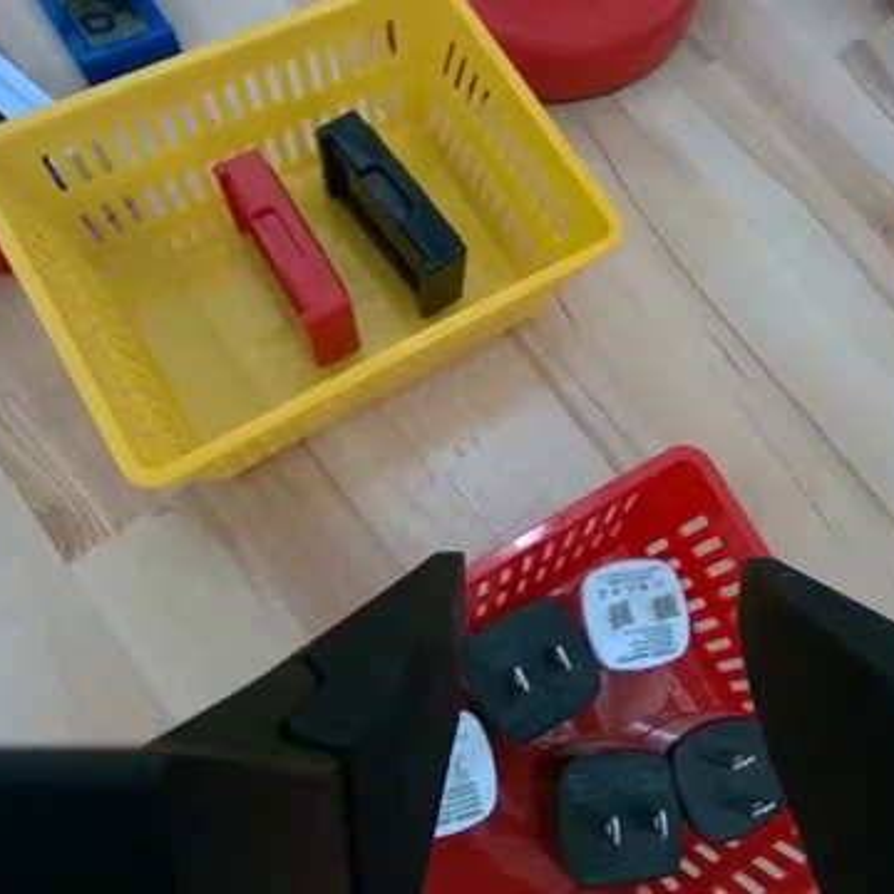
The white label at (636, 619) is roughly 2.8 centimetres across.
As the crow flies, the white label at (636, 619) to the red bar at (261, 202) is 16.8 centimetres.
